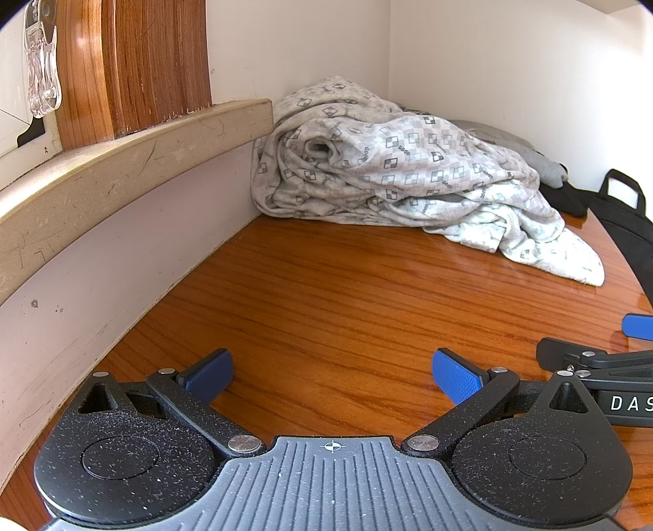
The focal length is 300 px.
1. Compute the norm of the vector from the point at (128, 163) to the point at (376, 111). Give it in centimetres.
20.4 centimetres
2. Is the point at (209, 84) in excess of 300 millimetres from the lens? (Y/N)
N
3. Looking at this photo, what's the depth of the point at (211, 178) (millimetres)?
215 millimetres
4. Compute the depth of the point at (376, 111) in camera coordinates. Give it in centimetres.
23.8 centimetres
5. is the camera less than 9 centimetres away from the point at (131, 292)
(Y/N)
N
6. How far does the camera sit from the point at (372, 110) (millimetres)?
237 millimetres
